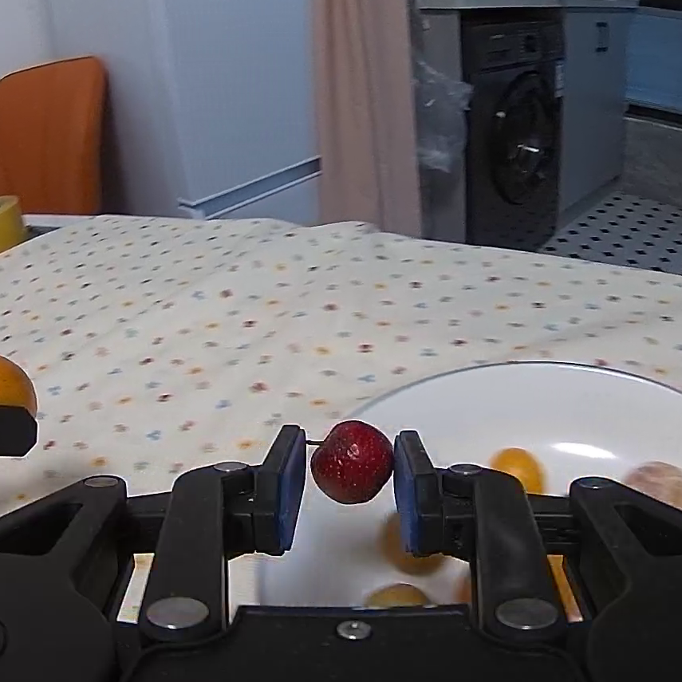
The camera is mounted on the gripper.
* **grip width for the dark red fruit (millimeters):** 17
* **distance between the white plate at pixel (582,419) and the dark red fruit at pixel (352,462) (millimeters):** 160
* **depth to the flower-dotted cream cloth (millimeters):** 373
* **farther item, the white plate vs the dark red fruit:** white plate
